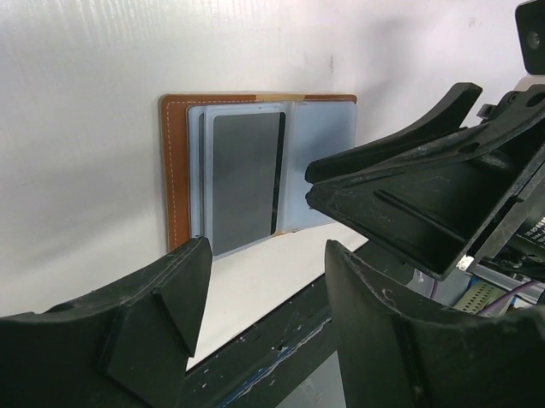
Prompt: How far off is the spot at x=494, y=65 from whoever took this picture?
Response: 0.442 meters

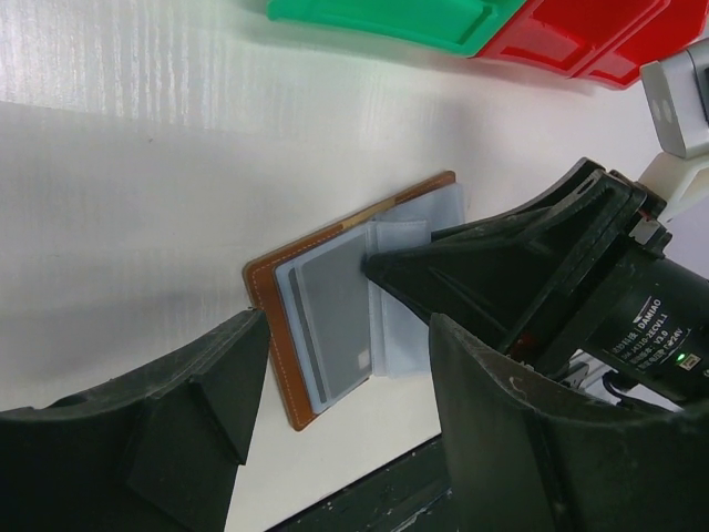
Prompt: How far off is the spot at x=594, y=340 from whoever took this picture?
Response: 0.192 meters

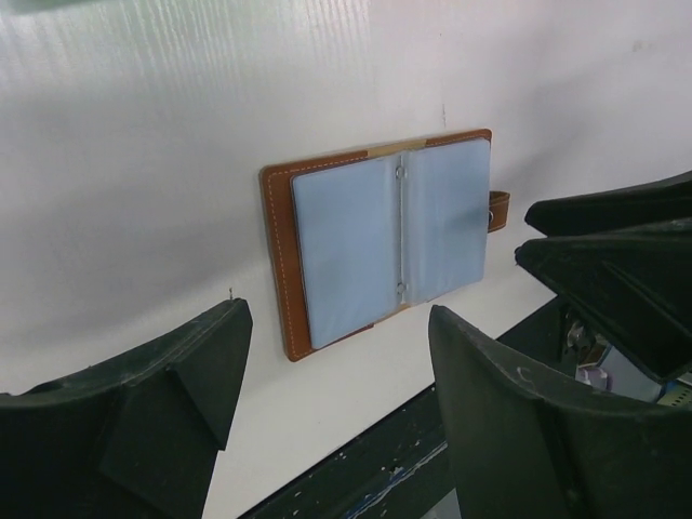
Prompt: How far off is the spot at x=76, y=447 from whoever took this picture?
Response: 0.057 meters

